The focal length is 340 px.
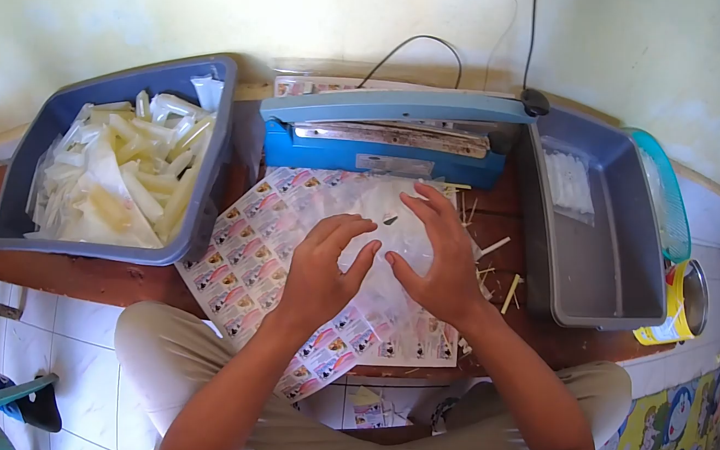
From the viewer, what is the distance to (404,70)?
546 mm

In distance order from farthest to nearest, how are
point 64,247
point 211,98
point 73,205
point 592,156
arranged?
point 592,156
point 211,98
point 73,205
point 64,247

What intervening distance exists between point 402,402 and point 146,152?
30.08 inches

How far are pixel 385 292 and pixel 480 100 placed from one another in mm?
312

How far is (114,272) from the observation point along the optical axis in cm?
47.8

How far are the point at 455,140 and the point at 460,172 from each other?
0.055 meters

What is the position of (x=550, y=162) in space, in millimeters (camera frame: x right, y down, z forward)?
(385, -131, 587)

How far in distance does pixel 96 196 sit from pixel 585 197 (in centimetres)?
90.8

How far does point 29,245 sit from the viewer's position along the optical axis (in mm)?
327

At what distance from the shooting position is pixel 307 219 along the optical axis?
517 mm

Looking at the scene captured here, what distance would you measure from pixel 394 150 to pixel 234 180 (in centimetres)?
27.7

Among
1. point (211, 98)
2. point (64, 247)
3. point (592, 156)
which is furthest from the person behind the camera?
point (592, 156)

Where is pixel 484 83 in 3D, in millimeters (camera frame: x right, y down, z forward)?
(243, -270, 569)

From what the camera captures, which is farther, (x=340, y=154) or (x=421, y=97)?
(x=340, y=154)

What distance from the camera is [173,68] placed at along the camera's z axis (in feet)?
1.552

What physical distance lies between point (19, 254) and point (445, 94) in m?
0.921

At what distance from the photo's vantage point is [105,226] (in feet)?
1.330

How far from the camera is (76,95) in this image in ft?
1.549

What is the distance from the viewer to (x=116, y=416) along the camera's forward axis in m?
0.611

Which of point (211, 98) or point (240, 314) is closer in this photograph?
point (240, 314)

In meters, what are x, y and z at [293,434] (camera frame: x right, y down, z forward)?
(-0.089, 0.305, 0.413)

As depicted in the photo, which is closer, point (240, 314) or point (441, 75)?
point (240, 314)

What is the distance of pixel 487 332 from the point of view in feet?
1.172
